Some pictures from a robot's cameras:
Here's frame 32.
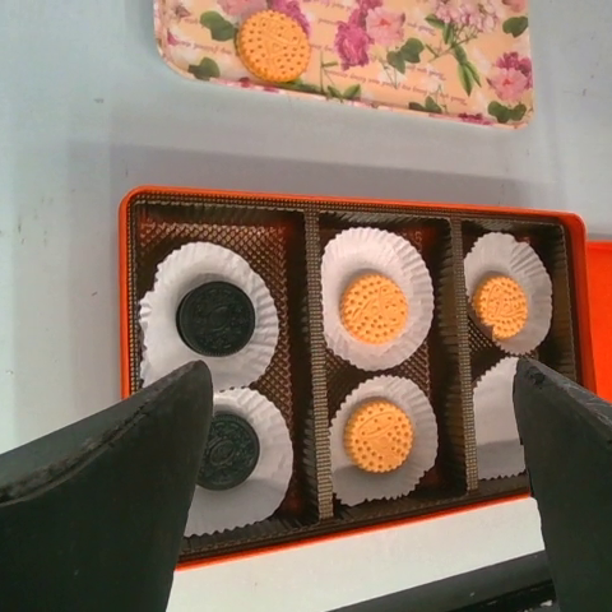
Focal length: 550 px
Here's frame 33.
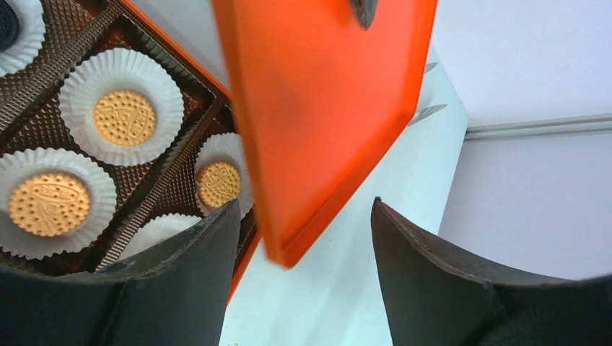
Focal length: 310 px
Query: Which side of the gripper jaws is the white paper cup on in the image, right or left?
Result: Left
